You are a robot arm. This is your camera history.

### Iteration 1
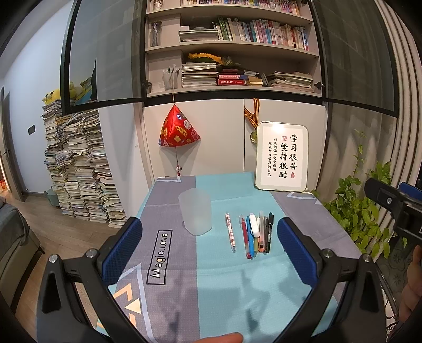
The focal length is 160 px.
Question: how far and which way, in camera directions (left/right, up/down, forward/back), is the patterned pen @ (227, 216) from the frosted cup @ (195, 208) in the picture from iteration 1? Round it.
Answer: right: 8 cm; down: 4 cm; forward: 9 cm


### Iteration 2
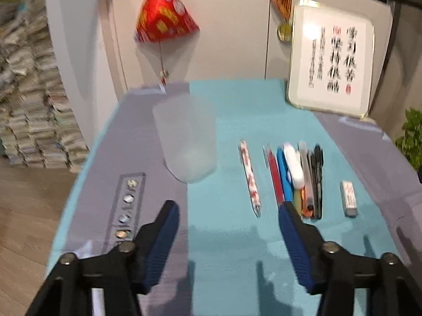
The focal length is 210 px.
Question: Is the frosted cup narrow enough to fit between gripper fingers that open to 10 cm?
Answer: yes

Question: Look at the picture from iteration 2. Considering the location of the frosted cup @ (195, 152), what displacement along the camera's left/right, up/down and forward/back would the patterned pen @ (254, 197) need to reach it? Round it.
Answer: left: 7 cm; up: 6 cm; back: 1 cm

